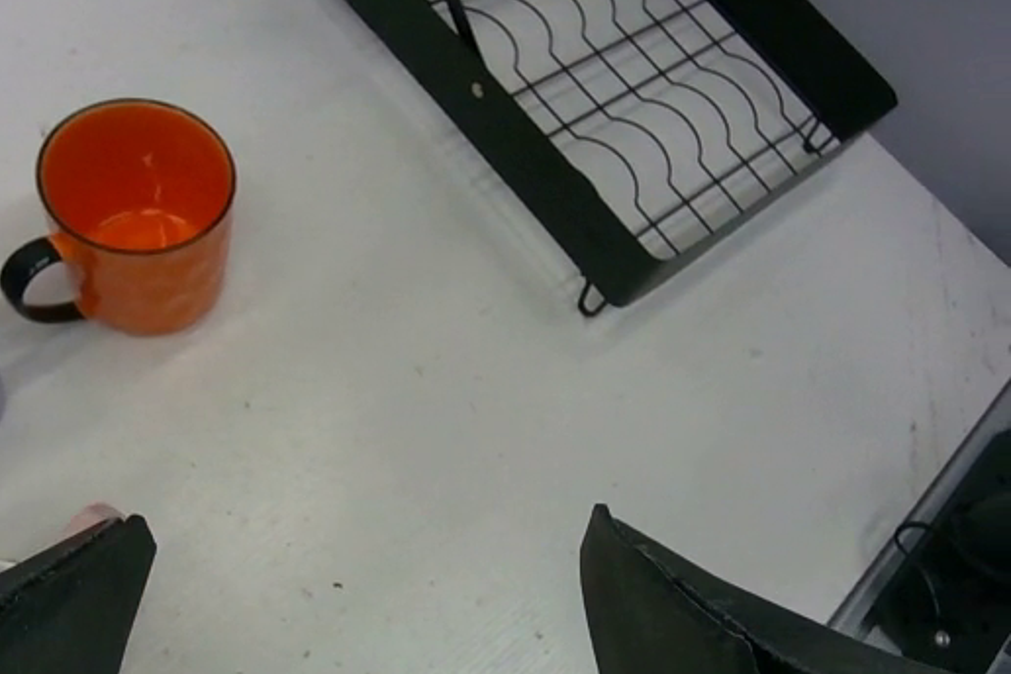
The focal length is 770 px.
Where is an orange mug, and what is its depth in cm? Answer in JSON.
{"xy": [134, 173], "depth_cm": 39.2}
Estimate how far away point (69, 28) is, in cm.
46.6
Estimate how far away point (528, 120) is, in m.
0.433
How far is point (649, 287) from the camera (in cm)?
45.7
